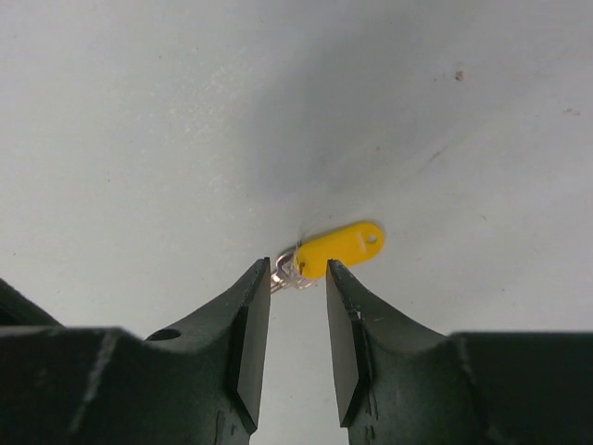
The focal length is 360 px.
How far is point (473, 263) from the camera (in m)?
0.203
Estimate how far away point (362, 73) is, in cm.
15.8
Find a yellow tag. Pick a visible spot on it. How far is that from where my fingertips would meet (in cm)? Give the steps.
Where the fingertips would meet: at (297, 265), depth ≈ 14.9 cm
Yellow tag: at (353, 245), depth ≈ 19.1 cm
Ahead = object depth - fingertip depth = 19.1 - 14.9 = 4.2 cm
Right of the fingertips ≈ 2.9 cm
Down from the fingertips ≈ -0.6 cm
Straight-line distance = √(ahead² + right² + down²) = √(4.2² + 2.9² + (-0.6)²) = 5.1 cm
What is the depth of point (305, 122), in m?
0.166
